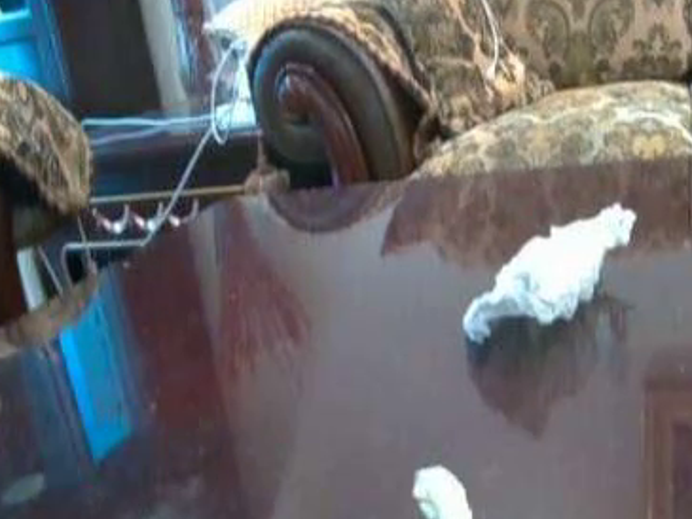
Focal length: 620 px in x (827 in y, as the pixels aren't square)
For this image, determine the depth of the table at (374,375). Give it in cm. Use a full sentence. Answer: The estimated depth of the table at (374,375) from the camera is 35.9 centimetres.
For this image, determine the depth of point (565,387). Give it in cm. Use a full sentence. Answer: The estimated depth of point (565,387) from the camera is 30.5 centimetres.
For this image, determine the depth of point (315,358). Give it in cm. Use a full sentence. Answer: The estimated depth of point (315,358) from the camera is 39.5 centimetres.
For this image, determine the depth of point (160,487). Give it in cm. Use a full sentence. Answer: The estimated depth of point (160,487) from the camera is 30.6 centimetres.
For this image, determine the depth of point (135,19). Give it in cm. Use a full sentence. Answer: The estimated depth of point (135,19) from the camera is 246.3 centimetres.
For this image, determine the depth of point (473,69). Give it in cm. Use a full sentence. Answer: The estimated depth of point (473,69) from the camera is 128.1 centimetres.
